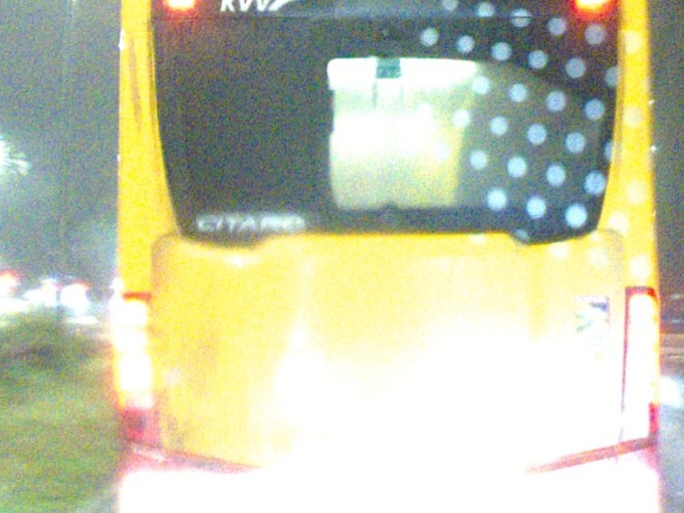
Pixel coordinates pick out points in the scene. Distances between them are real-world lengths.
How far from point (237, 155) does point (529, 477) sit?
1867 millimetres

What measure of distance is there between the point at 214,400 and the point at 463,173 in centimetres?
145

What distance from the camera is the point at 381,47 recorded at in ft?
23.4

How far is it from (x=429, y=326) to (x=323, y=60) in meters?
1.20

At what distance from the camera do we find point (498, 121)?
712 cm

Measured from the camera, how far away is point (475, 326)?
7139 mm

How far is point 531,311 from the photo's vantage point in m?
7.11

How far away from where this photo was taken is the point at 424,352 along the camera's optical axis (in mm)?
7096

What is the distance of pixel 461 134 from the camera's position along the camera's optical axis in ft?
23.4

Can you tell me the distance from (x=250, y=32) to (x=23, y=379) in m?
13.5

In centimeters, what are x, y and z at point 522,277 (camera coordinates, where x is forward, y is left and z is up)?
(712, -80, -9)

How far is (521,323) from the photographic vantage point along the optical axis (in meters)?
7.10

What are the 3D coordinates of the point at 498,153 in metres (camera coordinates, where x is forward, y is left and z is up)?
(7.17, -0.70, 0.44)

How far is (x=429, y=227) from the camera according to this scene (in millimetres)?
7152

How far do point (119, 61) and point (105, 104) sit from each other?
19cm

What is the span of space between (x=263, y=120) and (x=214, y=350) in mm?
982

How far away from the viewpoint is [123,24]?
7.21 metres

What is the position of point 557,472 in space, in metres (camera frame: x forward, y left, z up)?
(7.11, -0.96, -0.91)
